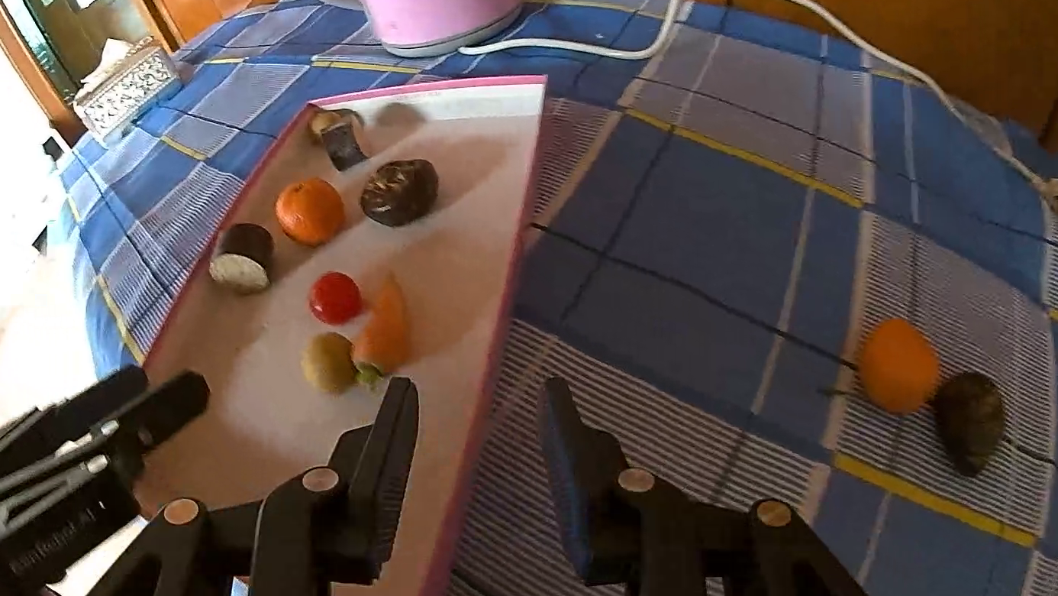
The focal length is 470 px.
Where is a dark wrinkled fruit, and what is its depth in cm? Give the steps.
Pixel: (400, 192)
Opposite edges: (361, 196), (437, 190)
Span in pixels = √((437 − 361)² + (196 − 190)²) = 76 px
Physical span ≈ 4.2 cm
Distance = focal length × physical span ÷ span in pixels = 470 × 4.2 ÷ 76 = 26.0 cm
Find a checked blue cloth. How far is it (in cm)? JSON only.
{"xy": [752, 195], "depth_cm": 22.5}
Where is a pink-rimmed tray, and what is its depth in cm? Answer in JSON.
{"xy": [264, 426], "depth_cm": 19.9}
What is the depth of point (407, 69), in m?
0.381
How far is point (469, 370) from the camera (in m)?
0.195
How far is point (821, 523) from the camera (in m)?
0.125
